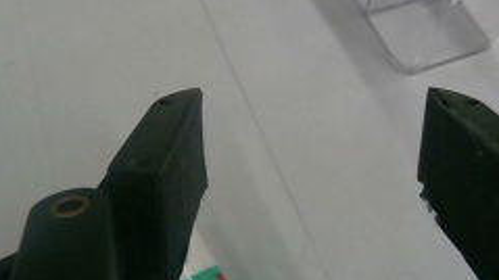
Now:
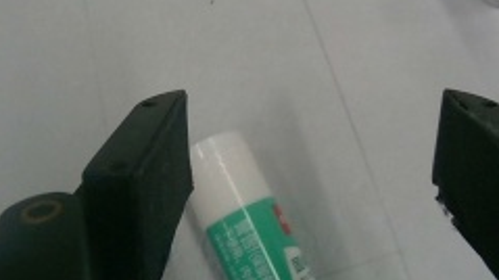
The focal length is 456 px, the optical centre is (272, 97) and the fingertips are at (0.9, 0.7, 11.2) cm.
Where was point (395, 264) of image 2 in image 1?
out of view
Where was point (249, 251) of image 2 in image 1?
out of view
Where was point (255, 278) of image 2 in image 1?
out of view
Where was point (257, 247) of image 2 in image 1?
out of view
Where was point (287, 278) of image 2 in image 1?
out of view
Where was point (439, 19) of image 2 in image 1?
[358, 90]
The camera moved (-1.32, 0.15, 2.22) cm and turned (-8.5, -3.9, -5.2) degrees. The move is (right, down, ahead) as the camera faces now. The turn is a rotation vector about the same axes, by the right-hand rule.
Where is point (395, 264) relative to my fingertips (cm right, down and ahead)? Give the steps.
Same point in image 1: out of view, so can't triangulate
Depth ≈ 16.0 cm
Right of the camera = (x - centre x) × depth / focal length = (395 - 272) × 16.0 / 456 = 4.3 cm
Down from the camera = (y - centre y) × depth / focal length = (264 - 97) × 16.0 / 456 = 5.9 cm
From the fingertips = (right, down, depth) - fingertips = (4.3, 5.9, 16.0) - (0.9, 0.7, 11.2) = (3.4, 5.2, 4.8) cm
Between the fingers? no
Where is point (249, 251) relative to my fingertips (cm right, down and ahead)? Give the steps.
Same point in image 1: out of view, so can't triangulate
Depth ≈ 13.6 cm
Right of the camera = (x - centre x) × depth / focal length = (249 - 272) × 13.6 / 456 = -0.7 cm
Down from the camera = (y - centre y) × depth / focal length = (251 - 97) × 13.6 / 456 = 4.6 cm
From the fingertips = (right, down, depth) - fingertips = (-0.7, 4.6, 13.6) - (0.9, 0.7, 11.2) = (-1.6, 3.9, 2.4) cm
Between the fingers? no
